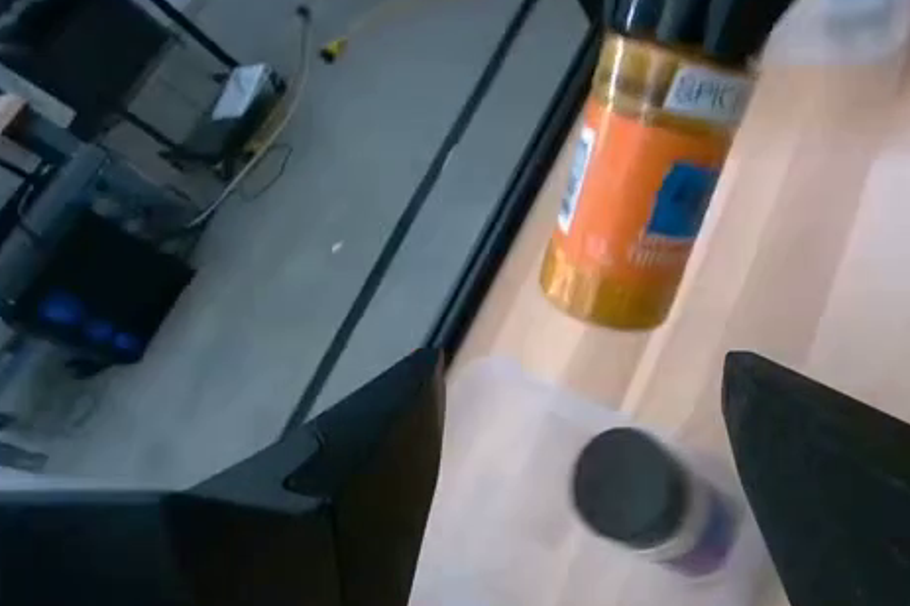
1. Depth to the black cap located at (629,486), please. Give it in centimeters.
25.5 cm
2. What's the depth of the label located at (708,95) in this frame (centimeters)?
17.0 cm
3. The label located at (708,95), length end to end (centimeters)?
2.2 cm
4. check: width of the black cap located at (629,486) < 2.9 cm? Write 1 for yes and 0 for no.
0
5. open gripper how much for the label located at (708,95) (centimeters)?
1.3 cm
